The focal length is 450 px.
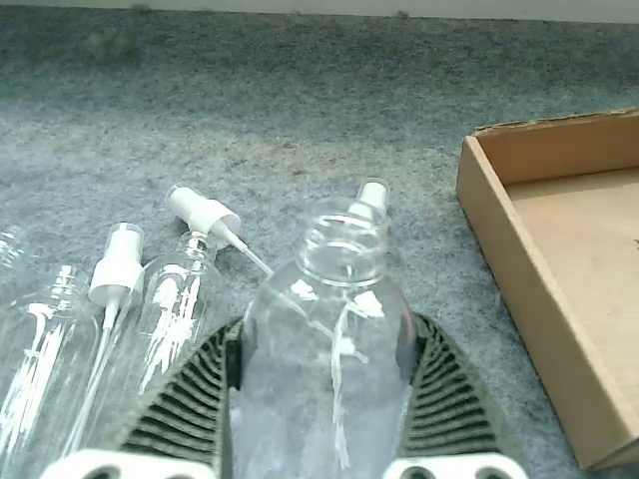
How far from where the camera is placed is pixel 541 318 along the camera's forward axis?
0.179 meters

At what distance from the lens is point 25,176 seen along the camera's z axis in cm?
28.8

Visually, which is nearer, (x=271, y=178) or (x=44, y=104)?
(x=271, y=178)

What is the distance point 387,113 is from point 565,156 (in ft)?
0.386

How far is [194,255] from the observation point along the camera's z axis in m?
0.208

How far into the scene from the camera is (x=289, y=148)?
295 mm

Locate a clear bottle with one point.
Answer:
(329, 289)

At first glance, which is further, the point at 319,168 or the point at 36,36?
the point at 36,36

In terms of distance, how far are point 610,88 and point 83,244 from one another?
36.1 cm

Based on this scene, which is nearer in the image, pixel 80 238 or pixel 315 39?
pixel 80 238

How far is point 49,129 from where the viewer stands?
0.318m

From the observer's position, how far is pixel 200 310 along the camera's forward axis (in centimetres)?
21.8

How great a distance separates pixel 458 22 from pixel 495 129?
202 millimetres

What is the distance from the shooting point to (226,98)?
0.334m

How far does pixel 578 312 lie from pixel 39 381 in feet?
0.781

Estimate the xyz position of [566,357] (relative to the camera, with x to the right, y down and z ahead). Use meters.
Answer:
(0.086, 0.043, 0.166)

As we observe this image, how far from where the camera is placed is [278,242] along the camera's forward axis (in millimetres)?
244

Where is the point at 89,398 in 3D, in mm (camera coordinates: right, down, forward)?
(-104, 68, 195)
